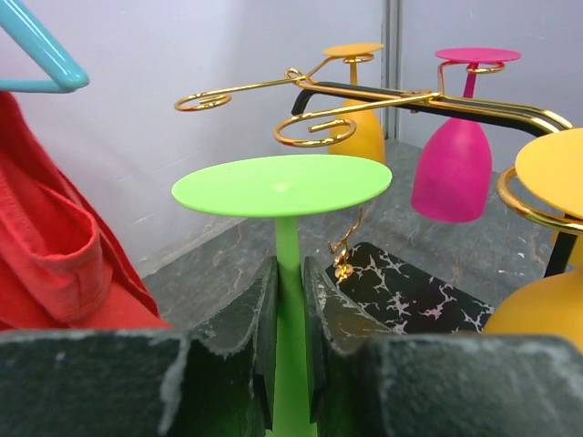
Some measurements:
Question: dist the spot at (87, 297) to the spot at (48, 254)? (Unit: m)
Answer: about 0.045 meters

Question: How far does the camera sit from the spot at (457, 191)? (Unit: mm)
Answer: about 368 millimeters

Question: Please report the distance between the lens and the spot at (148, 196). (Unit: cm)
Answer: about 52.2 centimeters

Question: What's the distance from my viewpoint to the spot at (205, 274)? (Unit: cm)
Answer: about 55.1 centimeters

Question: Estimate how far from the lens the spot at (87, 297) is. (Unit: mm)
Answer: about 211 millimeters

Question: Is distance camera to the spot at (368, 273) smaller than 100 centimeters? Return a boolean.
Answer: true

